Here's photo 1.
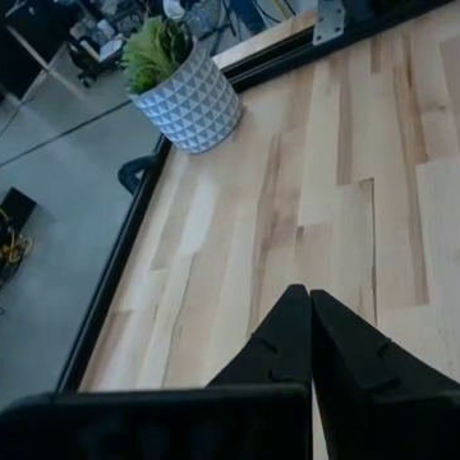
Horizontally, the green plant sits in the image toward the left.
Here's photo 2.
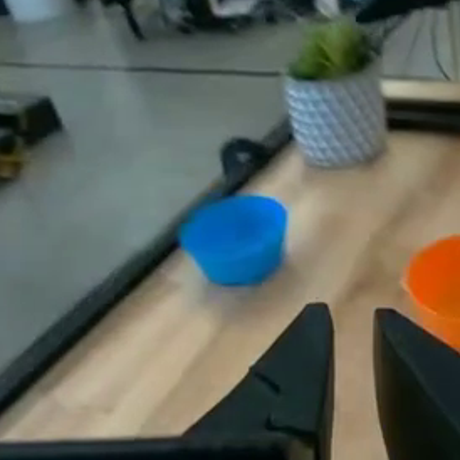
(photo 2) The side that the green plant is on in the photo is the right.
